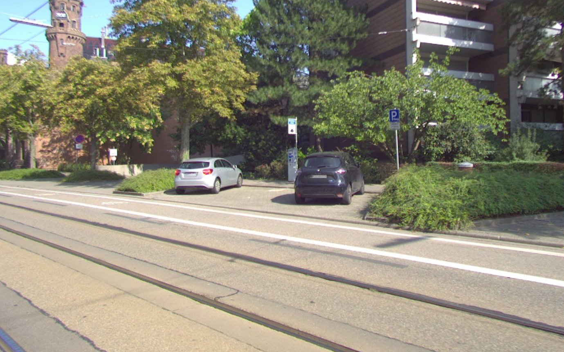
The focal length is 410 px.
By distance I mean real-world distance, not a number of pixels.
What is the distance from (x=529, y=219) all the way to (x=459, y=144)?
9.65 meters

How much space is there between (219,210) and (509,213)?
302 inches

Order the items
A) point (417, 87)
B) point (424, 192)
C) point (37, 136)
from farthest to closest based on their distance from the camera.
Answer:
1. point (37, 136)
2. point (417, 87)
3. point (424, 192)

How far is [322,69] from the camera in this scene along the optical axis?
2210 centimetres

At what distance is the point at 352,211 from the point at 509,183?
388cm

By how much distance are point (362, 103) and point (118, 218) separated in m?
11.6

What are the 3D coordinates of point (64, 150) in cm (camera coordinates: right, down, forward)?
(-2479, -297, 4790)

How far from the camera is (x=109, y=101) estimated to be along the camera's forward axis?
2709 centimetres

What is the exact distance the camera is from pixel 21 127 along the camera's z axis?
36068mm

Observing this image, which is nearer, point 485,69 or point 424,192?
point 424,192

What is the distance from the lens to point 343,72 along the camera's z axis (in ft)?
73.8

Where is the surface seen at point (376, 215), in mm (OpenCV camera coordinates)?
(2166, 866, 9268)

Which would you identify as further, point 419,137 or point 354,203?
point 419,137

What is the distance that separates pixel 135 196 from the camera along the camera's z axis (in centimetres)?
1675

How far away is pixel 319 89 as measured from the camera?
68.3 feet

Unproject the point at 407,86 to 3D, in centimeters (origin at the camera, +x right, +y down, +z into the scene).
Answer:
(534, -370, 1696)

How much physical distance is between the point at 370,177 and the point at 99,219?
1163 cm

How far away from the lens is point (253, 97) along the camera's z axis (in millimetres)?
22797

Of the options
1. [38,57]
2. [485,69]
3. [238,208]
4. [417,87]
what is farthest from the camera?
[38,57]

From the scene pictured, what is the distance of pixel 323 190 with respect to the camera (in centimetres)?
1183

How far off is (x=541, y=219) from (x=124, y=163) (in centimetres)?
4194

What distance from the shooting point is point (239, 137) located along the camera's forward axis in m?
23.0

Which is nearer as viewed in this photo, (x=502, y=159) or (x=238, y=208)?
(x=238, y=208)
